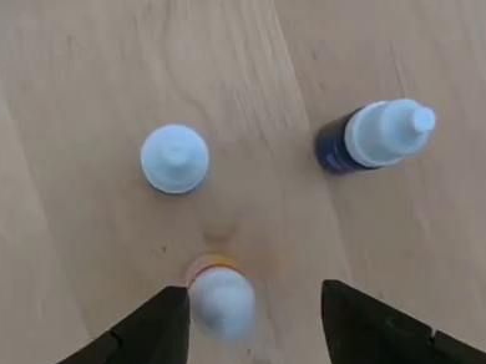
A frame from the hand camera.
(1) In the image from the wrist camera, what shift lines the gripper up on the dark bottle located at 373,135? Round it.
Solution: right by 0.03 metres and up by 0.04 metres
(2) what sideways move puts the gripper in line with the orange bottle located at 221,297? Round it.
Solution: left by 0.01 metres
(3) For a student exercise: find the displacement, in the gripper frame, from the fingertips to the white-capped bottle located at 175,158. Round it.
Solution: left by 0.02 metres, up by 0.04 metres and back by 0.01 metres
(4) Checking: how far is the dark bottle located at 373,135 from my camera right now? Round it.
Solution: 0.10 metres
